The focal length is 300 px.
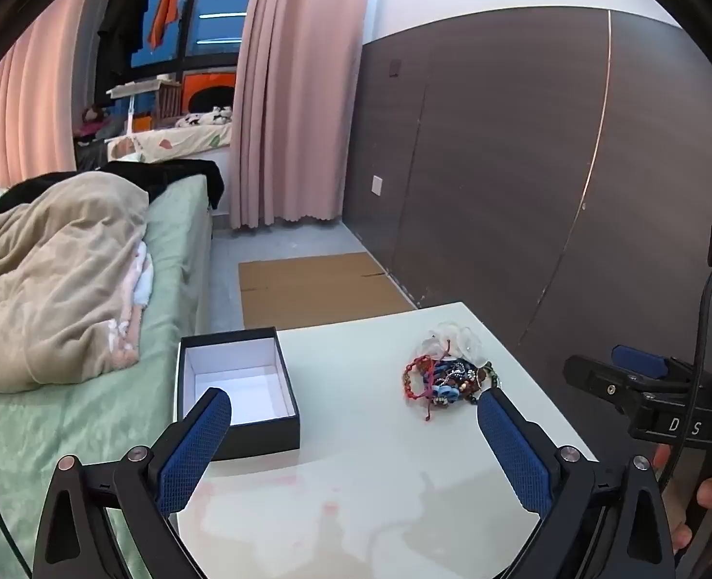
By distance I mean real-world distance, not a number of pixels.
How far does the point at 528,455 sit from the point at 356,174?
68.71 inches

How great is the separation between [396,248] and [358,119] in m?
0.849

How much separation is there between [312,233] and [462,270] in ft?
3.415

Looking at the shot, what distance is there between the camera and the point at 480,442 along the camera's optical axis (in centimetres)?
27.2

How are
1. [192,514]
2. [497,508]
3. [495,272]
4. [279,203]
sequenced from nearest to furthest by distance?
1. [192,514]
2. [497,508]
3. [495,272]
4. [279,203]

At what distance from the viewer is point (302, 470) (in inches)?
9.12

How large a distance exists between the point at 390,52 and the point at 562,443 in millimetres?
1615

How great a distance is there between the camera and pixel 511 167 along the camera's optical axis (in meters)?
0.704

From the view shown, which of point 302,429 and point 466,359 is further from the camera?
point 466,359

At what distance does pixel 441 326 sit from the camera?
1.220 feet

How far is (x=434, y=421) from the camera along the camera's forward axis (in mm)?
295

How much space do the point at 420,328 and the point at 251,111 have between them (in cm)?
142.7

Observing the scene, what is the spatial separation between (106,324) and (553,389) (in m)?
0.944

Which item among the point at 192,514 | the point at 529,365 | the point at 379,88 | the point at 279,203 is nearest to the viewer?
the point at 192,514

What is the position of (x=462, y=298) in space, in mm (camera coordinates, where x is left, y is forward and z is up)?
(-363, 968, -28)

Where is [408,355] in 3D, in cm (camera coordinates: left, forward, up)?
(-6.8, 37.6, -8.5)

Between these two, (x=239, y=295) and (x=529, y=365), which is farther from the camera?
(x=239, y=295)

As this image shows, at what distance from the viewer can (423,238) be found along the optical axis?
1143 mm

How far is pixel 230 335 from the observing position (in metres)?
0.291

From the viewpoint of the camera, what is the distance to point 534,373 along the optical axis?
2.282 ft

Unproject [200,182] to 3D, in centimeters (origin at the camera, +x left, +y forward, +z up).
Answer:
(61.5, 101.6, 43.1)

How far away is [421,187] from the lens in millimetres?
1114

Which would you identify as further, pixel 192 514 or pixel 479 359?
pixel 479 359
